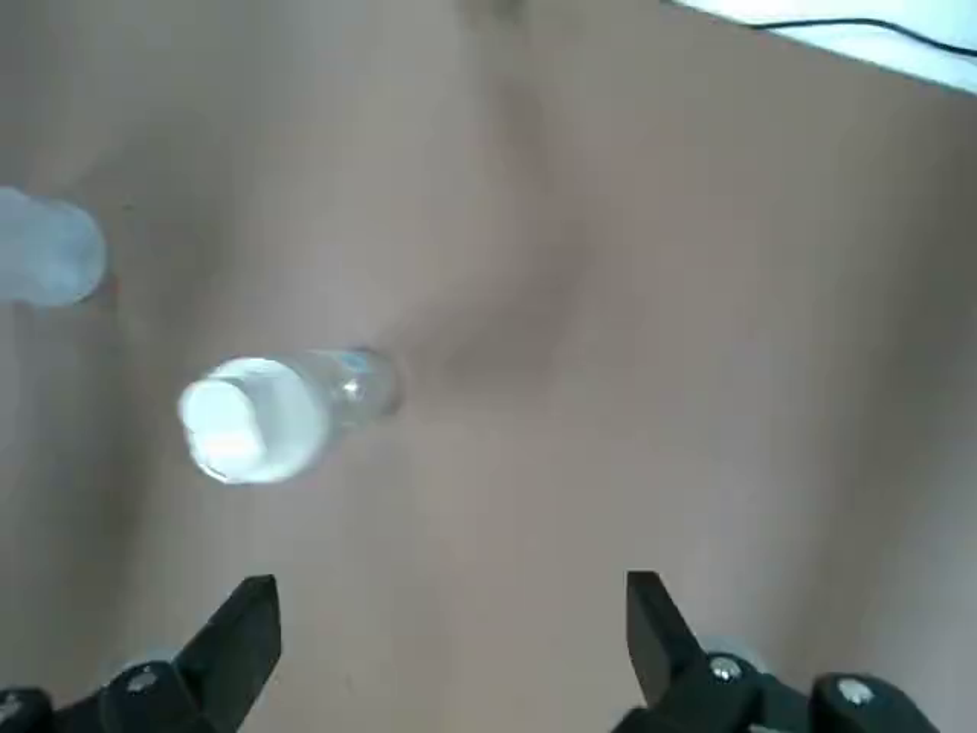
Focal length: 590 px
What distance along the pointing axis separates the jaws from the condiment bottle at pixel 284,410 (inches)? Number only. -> 6.4
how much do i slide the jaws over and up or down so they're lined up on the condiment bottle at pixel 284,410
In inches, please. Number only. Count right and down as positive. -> -4.0, -0.6
